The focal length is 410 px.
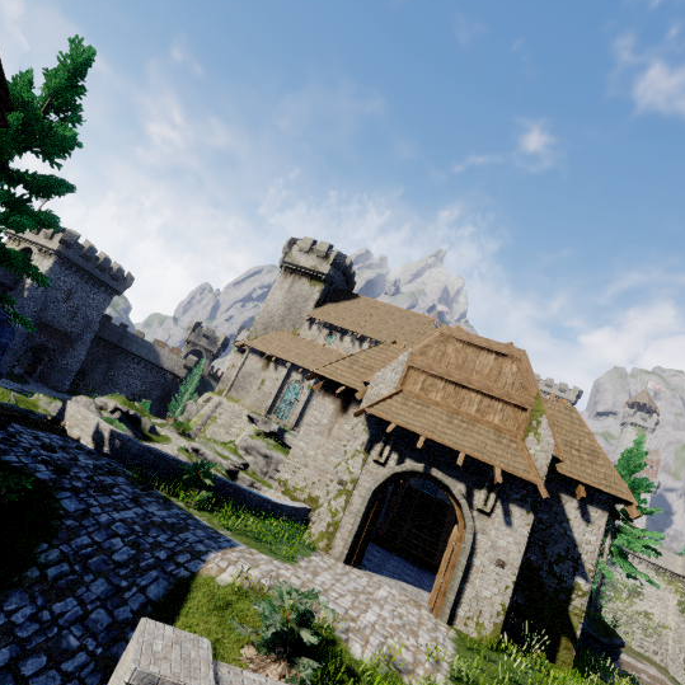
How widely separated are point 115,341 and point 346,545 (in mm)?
55708

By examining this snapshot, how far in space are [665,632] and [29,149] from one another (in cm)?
9295

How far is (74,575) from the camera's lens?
7.08 m

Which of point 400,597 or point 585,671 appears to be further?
point 585,671

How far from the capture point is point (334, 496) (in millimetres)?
14402

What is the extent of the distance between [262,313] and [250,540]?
36298mm

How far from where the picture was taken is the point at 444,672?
29.4ft

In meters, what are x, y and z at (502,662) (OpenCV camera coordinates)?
(4.29, 8.63, 11.51)

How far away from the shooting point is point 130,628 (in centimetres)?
674

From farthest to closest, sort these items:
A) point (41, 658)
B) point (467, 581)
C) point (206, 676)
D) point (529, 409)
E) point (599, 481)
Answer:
point (599, 481) > point (529, 409) > point (467, 581) > point (41, 658) > point (206, 676)

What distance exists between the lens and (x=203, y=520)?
10875 millimetres

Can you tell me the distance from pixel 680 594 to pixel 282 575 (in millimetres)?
84041

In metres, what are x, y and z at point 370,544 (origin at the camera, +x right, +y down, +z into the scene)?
(1.28, 9.47, 19.52)

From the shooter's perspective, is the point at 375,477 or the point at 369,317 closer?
the point at 375,477

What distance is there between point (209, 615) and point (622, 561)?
23647 millimetres

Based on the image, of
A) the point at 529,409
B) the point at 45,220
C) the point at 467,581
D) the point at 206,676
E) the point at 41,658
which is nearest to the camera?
the point at 206,676

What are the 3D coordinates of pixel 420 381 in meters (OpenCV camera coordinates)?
(2.86, 1.46, 15.34)

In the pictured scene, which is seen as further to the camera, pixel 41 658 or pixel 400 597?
pixel 400 597

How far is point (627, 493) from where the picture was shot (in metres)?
15.1

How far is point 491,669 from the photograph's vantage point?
32.4 ft

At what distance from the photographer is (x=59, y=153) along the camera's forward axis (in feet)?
34.0

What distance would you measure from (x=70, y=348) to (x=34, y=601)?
175 feet

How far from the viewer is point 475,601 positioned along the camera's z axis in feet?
41.4
